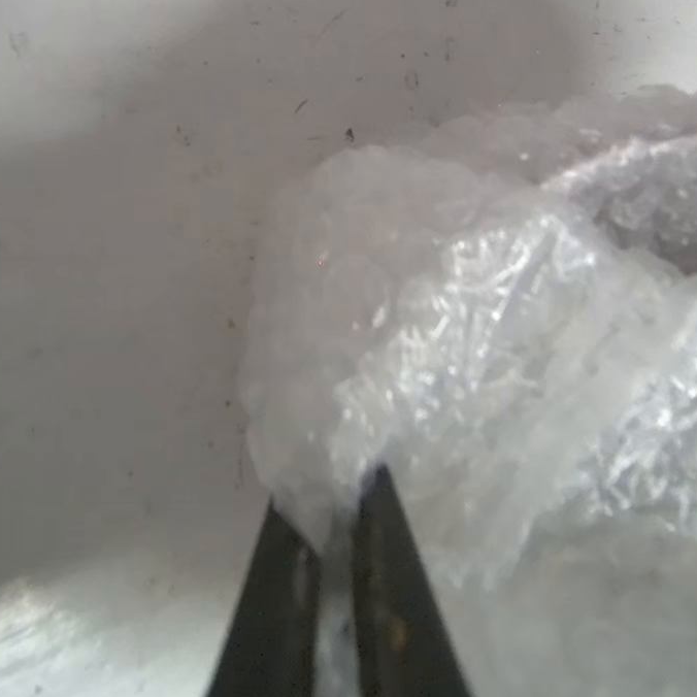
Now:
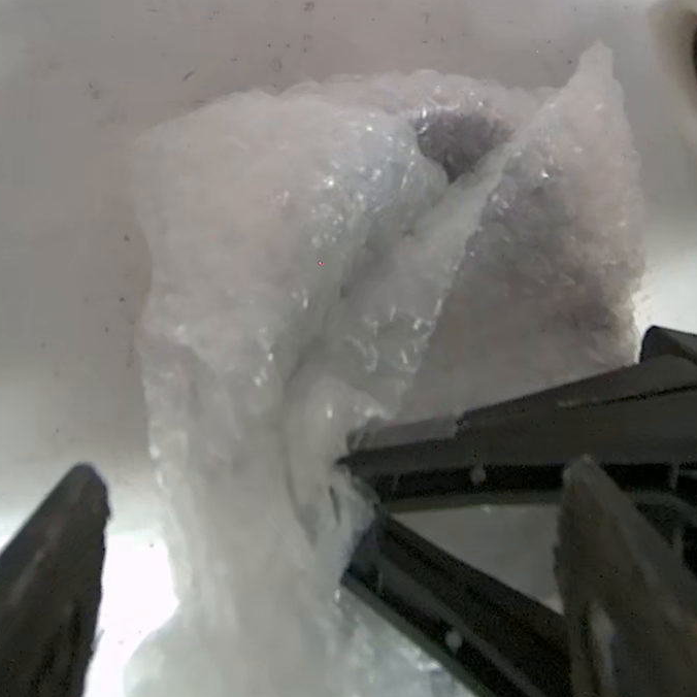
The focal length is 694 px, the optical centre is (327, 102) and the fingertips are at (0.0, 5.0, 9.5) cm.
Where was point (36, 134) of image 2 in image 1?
[111, 203]
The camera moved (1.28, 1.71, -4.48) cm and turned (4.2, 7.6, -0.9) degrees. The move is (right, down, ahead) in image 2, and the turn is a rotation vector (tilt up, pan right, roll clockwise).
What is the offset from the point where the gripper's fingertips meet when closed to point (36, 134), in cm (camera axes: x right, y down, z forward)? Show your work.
Same point in image 1: (111, 203)
Lens distortion: small
Corrected for the turn = (111, 203) rotated by (-4.2, -7.6, 0.9) degrees = (-1, 258)
Parallax in y = 258 - 134 = 124 px
Pixels from centre = 258 - 102 = 156 px
Depth = (focal length × move down - pixels from centre × move ahead) / parallax = (694 × 1.71 - 156 × (-4.48)) / 124 = (1186.74 - (-698.88)) / 124 = 1885.62 / 124 = 15.2 cm
Right of the camera = (x - centre x) × depth / focal length = (36 - 327) × 15.2 / 694 = -6.4 cm
Down from the camera = (y - centre y) × depth / focal length = (134 - 102) × 15.2 / 694 = 0.7 cm
From the fingertips = (right, down, depth) - fingertips = (-6.4, 0.7, 15.2) - (0.0, 5.0, 9.5) = (-6.4, -4.3, 5.7) cm
Is that point where the fingertips would close? no
